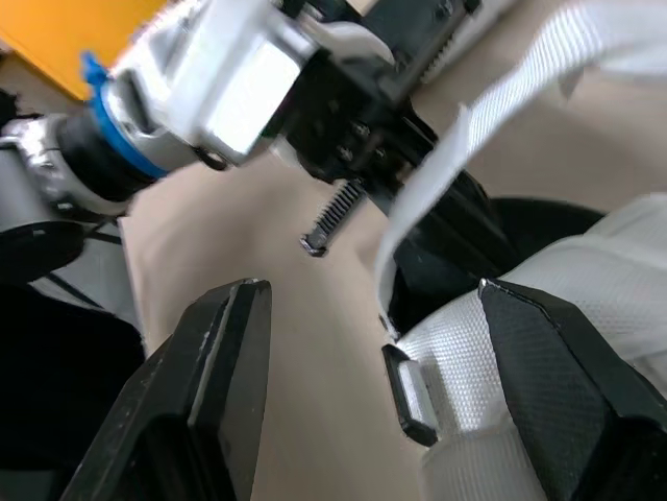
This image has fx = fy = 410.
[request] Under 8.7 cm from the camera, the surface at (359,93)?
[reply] No
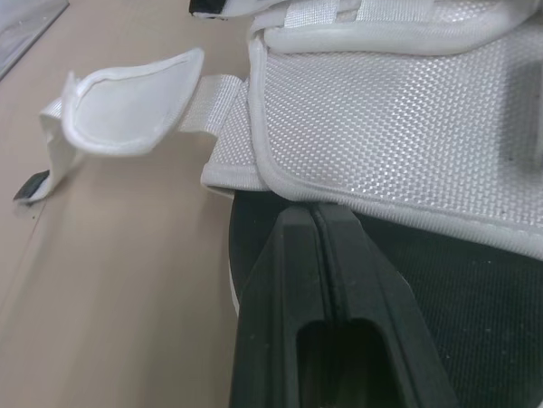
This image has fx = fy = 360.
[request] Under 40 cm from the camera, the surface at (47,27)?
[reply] No
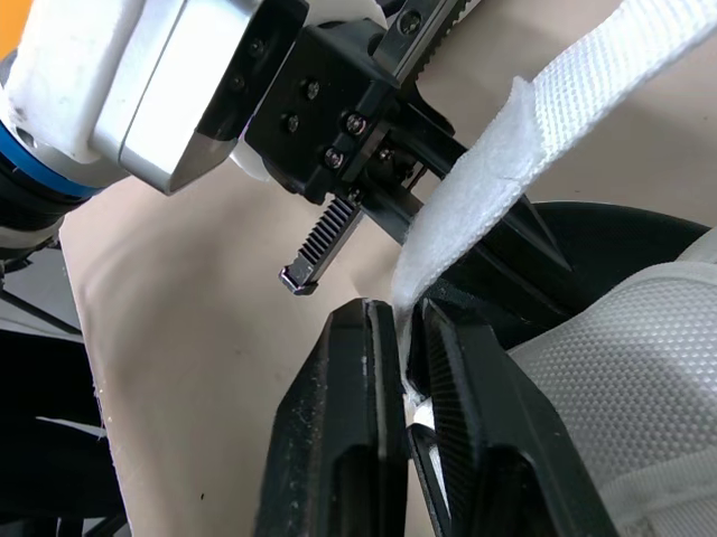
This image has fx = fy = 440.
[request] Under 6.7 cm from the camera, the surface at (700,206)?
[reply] No
